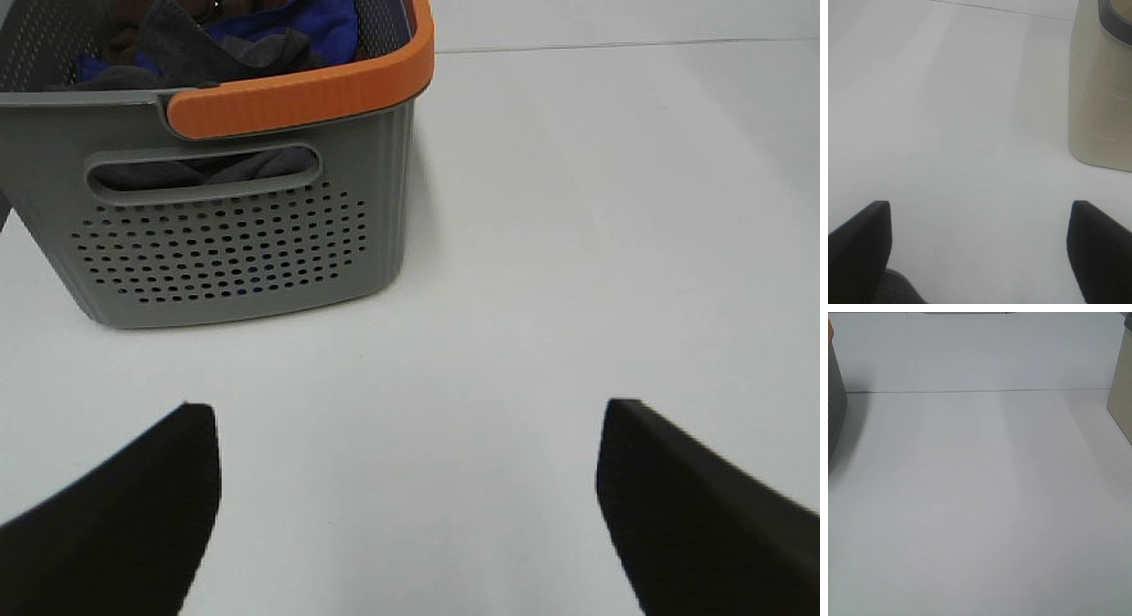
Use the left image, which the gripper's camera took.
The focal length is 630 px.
1. gripper has to go right for the towel located at (212, 53)? Write 1 for yes and 0 for no.
0
2. How far ahead of your fingertips is the towel located at (212, 53), counting only the way the gripper faces?
36.1 cm forward.
